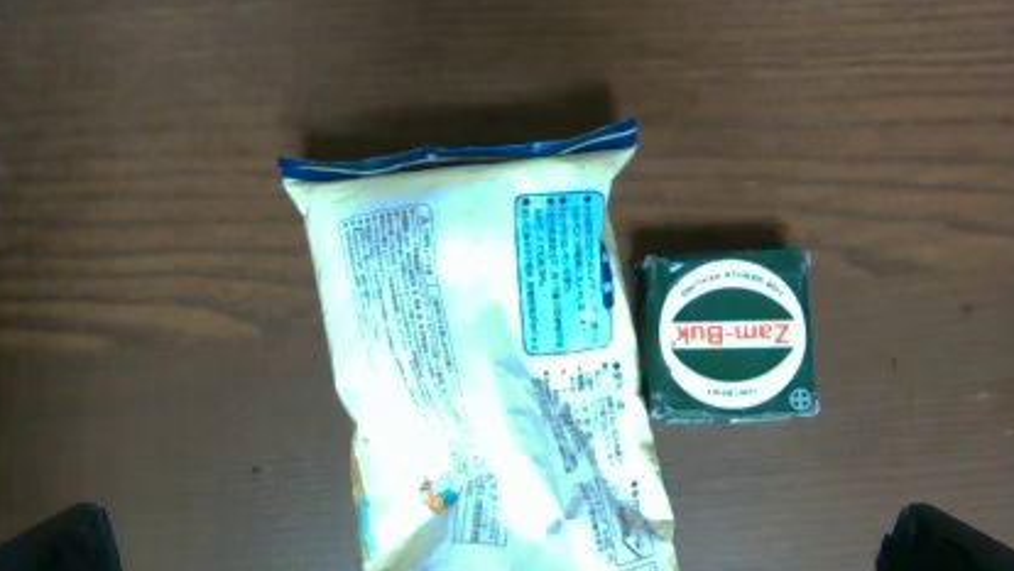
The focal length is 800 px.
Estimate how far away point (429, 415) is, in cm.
28.0
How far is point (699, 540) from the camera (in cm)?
31.3
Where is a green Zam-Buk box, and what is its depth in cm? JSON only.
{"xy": [728, 319], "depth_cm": 29.8}
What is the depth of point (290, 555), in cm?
31.3
